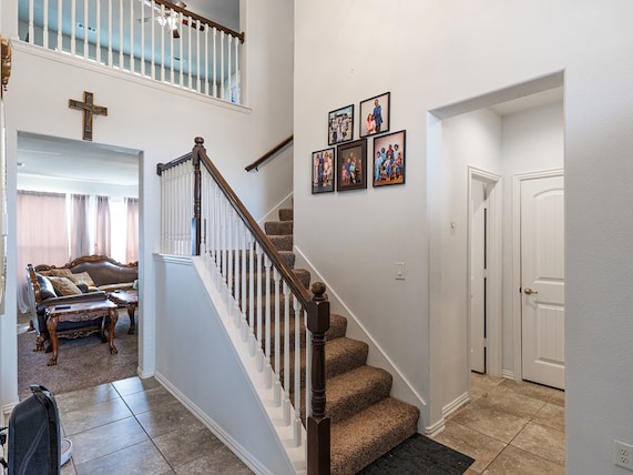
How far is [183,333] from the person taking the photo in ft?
9.84

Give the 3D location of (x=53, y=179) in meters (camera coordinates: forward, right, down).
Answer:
(7.43, -5.54, -1.23)

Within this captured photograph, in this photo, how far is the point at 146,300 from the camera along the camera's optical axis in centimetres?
358

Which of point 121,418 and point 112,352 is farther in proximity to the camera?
point 112,352

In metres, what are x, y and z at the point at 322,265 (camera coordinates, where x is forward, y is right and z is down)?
(3.25, 0.06, 0.27)

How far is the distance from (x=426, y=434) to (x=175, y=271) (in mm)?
2448

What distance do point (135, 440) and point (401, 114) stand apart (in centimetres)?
306

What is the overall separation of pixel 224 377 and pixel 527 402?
2.60 meters

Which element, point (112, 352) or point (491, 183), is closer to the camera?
point (491, 183)

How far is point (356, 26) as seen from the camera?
294cm

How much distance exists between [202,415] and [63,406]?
4.21 feet

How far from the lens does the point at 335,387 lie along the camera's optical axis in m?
2.43

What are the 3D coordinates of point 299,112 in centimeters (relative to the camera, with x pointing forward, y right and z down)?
(348, -16, -127)

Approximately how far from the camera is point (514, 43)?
1.99 meters

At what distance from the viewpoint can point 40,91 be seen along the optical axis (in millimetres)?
2990

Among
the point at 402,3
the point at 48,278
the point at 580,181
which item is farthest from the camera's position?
the point at 48,278

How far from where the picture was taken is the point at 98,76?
10.7 ft

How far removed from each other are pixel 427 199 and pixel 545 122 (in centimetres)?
188

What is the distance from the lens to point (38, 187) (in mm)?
7292

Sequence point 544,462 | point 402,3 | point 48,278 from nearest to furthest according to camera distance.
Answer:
1. point 544,462
2. point 402,3
3. point 48,278

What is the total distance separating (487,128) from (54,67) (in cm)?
400

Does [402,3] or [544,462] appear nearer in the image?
[544,462]

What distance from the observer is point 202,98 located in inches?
153
